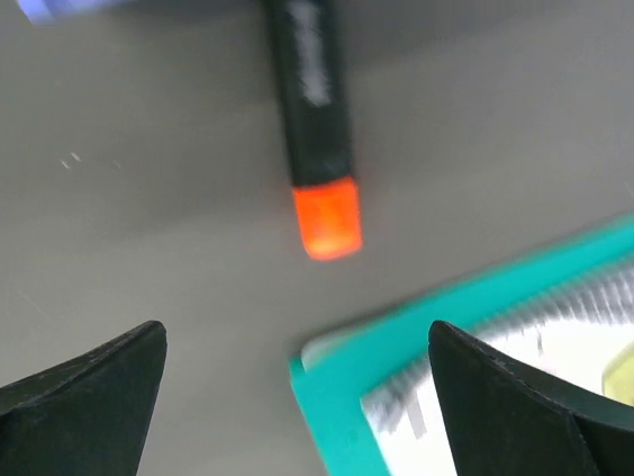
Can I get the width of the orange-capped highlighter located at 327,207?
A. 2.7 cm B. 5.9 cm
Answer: A
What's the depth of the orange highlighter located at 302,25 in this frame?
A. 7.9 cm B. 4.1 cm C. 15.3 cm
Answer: C
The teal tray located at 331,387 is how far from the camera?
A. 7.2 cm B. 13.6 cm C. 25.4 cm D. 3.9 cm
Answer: C
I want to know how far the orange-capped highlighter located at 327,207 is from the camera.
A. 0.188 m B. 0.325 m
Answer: A
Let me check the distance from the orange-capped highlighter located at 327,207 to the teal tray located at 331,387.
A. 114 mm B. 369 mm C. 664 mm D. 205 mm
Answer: A
